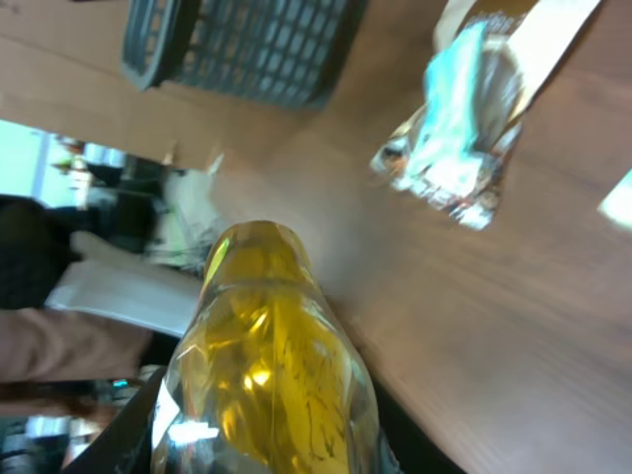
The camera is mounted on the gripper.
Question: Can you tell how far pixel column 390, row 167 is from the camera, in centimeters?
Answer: 50 centimeters or so.

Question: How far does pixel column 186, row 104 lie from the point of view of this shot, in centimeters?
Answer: 104 centimeters or so.

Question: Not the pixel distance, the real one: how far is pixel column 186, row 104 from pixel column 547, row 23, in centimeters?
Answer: Straight line: 86 centimeters.

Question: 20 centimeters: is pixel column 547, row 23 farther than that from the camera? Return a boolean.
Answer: True

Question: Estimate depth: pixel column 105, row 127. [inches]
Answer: 40 inches.

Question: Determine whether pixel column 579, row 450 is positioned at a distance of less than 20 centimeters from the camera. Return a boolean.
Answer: False

